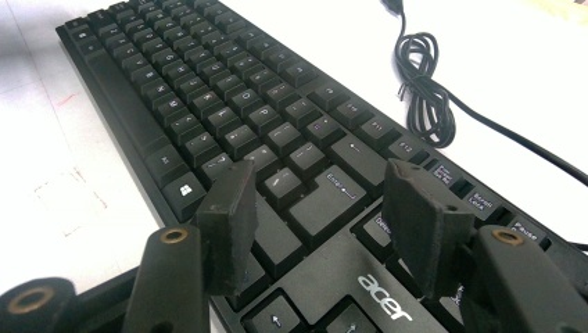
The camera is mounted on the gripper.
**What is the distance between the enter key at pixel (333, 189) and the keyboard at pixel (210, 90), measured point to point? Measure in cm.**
10.3 cm

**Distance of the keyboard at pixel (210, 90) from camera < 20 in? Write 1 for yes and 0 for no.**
1

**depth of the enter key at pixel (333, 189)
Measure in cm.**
13.9 cm

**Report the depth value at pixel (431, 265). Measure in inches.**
2.9 in

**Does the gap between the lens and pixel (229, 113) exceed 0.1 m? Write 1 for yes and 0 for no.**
1

